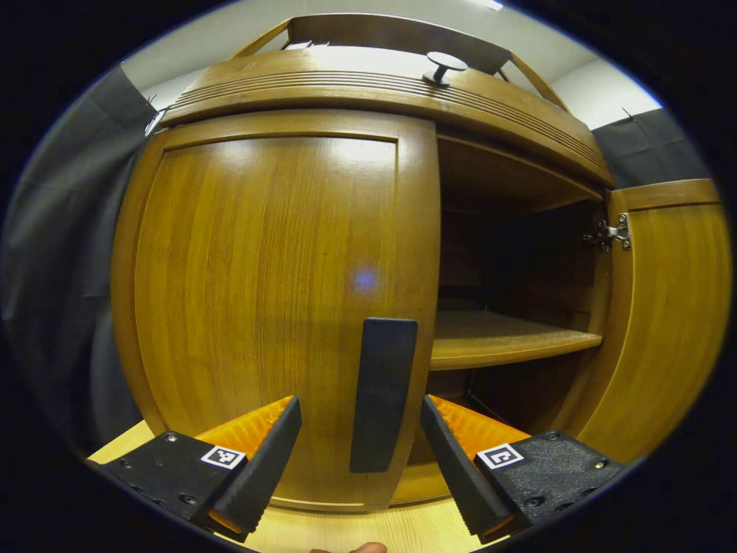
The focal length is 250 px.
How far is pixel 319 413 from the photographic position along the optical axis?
0.161 metres

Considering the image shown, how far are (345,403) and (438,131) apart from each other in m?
0.270

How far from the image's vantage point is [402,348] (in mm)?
133

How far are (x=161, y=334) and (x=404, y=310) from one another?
196mm

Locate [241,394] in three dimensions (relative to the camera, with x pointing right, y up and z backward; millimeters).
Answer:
(-99, -104, -152)

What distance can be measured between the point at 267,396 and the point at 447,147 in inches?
11.47

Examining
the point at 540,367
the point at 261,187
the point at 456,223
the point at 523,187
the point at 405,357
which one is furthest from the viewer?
the point at 456,223

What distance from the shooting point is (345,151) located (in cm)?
16.1

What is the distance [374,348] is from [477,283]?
1.515 feet

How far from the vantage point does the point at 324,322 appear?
0.162 metres

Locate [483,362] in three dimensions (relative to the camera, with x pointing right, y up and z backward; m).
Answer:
(0.104, -0.086, -0.191)

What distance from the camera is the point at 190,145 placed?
0.466 feet

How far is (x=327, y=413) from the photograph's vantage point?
0.162m

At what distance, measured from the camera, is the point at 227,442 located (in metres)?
0.072

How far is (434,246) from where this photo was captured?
170 mm

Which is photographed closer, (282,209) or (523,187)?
(282,209)

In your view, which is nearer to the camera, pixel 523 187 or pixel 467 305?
pixel 523 187

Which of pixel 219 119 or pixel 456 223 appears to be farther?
pixel 456 223

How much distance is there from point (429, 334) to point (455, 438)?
94 mm

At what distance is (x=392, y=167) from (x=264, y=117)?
120 millimetres

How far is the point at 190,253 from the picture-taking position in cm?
14.7

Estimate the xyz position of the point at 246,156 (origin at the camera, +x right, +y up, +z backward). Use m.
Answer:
(-0.094, 0.106, -0.151)

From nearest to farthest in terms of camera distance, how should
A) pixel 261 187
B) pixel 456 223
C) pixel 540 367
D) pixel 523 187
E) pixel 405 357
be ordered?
pixel 405 357
pixel 261 187
pixel 523 187
pixel 540 367
pixel 456 223
